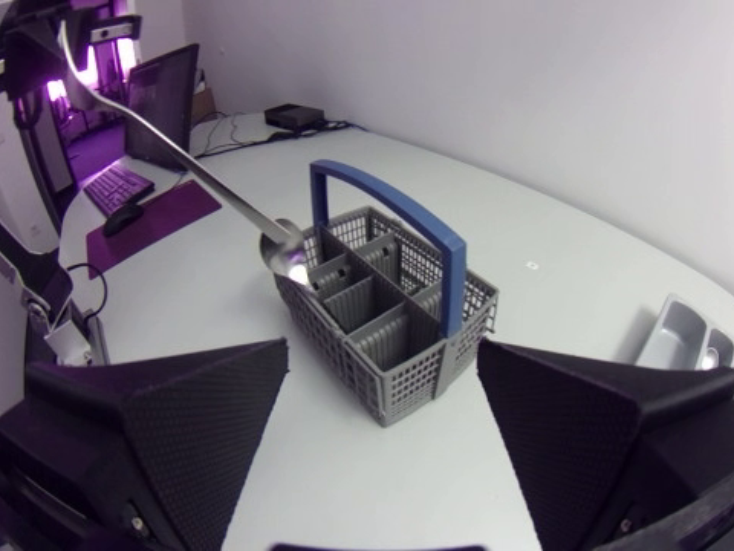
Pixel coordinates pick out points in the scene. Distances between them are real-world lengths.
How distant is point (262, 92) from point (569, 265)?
59.69 inches

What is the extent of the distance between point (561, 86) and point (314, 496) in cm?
79.1

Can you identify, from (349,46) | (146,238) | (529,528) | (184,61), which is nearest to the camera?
(529,528)

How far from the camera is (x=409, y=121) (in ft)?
3.01

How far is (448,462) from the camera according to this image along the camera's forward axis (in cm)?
30.9

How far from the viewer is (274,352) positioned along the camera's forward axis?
9.6 centimetres

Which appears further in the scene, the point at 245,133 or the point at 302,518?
the point at 245,133

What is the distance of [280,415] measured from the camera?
362mm

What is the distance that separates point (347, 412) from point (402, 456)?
7.9 cm

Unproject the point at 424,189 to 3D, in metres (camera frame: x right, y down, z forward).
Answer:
(0.124, -0.188, 0.735)

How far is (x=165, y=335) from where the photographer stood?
452 millimetres

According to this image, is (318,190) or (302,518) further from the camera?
(318,190)

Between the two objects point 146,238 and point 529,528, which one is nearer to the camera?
point 529,528

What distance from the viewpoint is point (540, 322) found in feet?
1.43

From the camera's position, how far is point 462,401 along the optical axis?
0.36 m

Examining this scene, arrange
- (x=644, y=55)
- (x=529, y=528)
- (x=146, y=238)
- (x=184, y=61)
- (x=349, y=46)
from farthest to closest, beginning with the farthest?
(x=349, y=46)
(x=184, y=61)
(x=146, y=238)
(x=644, y=55)
(x=529, y=528)

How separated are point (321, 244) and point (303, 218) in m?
0.26

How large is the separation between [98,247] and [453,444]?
82.9 cm

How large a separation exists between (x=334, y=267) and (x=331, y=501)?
0.832ft

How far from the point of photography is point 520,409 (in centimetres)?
7.6

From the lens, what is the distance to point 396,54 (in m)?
0.81

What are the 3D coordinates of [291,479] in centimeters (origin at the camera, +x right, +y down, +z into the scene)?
(-7.9, 20.7, 30.4)

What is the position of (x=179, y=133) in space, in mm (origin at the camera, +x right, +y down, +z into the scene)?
(-552, -401, 846)
